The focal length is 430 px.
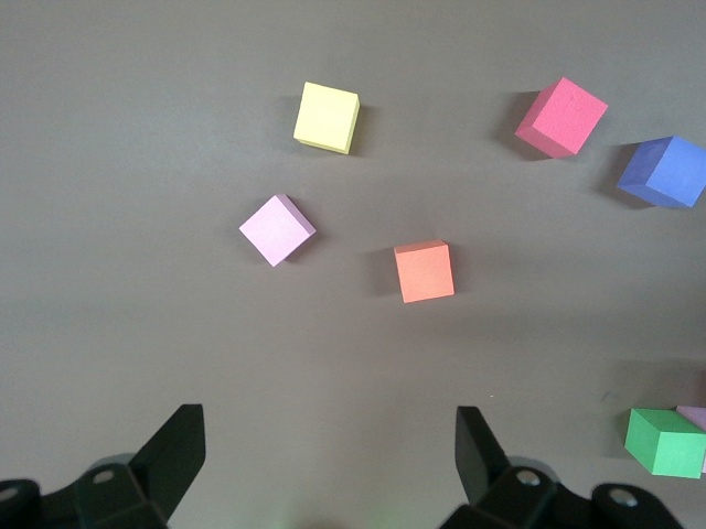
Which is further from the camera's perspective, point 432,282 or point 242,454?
point 242,454

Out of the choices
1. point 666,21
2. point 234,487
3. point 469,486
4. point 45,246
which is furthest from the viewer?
point 234,487

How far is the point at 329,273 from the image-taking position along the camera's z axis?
0.571 metres

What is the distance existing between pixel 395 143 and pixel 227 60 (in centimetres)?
23.2

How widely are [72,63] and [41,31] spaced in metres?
0.050

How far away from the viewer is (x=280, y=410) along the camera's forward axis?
1.998 ft

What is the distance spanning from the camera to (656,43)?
50.6 cm

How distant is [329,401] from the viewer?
1.981ft

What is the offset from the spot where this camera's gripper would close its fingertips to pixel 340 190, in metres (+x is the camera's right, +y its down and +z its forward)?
(-0.010, -0.164, 0.386)

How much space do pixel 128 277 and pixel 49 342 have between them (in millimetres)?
158

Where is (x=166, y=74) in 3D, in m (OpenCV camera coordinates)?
(-0.239, -0.245, 0.532)

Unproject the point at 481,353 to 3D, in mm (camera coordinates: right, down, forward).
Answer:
(170, 115, 582)

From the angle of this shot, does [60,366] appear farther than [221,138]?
Yes

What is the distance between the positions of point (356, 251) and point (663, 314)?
41.6 cm

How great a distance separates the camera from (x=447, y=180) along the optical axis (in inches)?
21.39

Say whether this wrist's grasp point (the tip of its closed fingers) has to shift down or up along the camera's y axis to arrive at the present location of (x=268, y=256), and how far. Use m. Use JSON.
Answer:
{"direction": "up", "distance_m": 0.078}

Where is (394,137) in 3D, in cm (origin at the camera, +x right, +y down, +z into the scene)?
(4.7, -16.6, 53.6)

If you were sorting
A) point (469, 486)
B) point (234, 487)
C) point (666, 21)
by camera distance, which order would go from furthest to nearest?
point (234, 487)
point (666, 21)
point (469, 486)

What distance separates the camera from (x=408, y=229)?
1.825 ft

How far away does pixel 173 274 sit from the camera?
1.899 feet

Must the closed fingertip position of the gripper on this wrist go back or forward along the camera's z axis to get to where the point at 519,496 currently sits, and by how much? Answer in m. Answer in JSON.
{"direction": "back", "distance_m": 0.066}

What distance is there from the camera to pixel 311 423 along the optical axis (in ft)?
2.005

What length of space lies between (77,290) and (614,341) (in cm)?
73.8

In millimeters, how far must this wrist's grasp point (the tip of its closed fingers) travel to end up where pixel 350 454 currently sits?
499

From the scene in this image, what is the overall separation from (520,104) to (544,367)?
0.348m

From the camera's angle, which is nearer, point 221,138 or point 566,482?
point 221,138

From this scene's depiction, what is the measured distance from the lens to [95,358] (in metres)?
0.605
